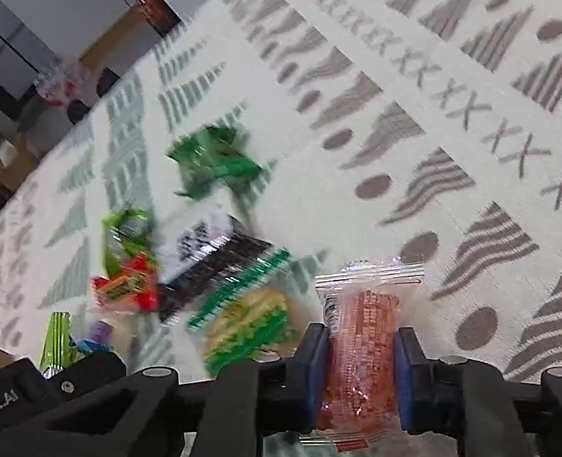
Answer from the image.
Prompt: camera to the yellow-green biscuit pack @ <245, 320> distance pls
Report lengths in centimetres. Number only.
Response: 21.0

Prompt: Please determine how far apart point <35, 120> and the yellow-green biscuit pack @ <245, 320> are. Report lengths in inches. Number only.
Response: 112.8

